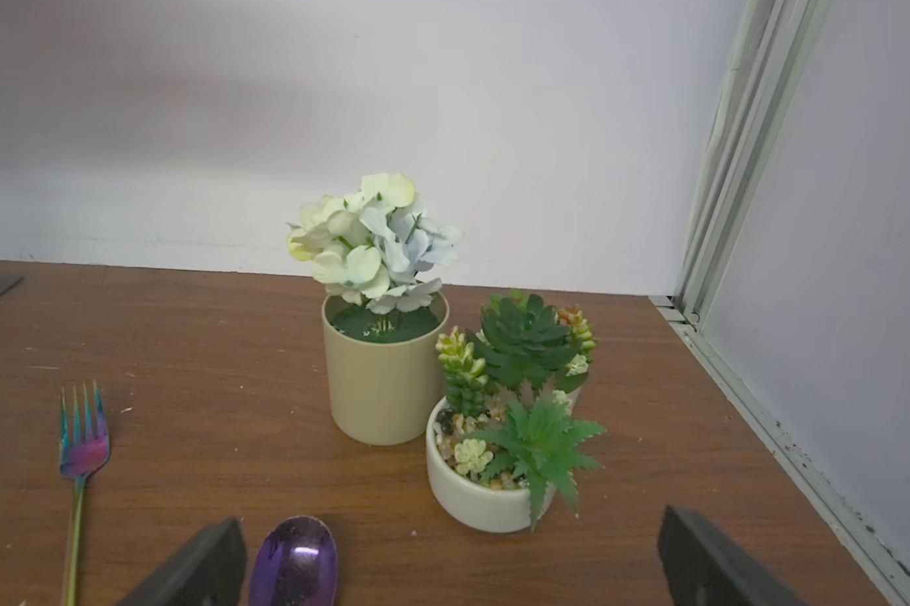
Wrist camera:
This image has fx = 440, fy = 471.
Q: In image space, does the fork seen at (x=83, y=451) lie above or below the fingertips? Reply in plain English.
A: In the photo, the fork seen at (x=83, y=451) is above the fingertips.
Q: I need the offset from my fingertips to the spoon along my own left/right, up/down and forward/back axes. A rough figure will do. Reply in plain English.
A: Travel 0.06 m left, 0.10 m down and 0.07 m forward.
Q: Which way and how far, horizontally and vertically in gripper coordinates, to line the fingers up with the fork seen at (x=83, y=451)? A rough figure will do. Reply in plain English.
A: In the gripper frame, pointing the fingers straight at the fork seen at (x=83, y=451) calls for a shift of 0.21 m left and 0.11 m down.
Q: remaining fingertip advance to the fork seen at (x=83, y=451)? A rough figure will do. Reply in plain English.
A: About 0.13 m along the axis.
